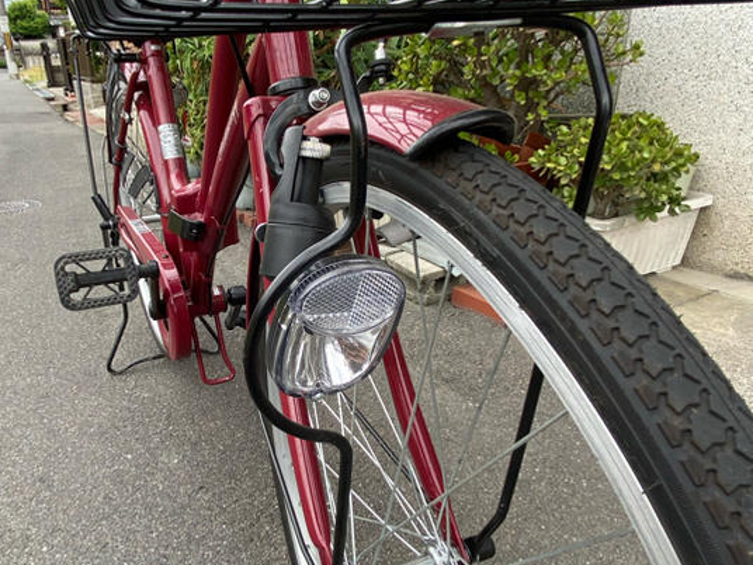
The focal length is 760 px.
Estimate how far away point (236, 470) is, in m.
1.214
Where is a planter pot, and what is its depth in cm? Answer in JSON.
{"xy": [653, 235], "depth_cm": 158.0}
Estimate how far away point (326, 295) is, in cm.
67.5
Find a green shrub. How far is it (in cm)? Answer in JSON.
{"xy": [512, 51], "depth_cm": 146.2}
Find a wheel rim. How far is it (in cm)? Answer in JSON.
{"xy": [135, 201], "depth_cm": 154.0}
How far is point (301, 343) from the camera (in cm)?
69.0
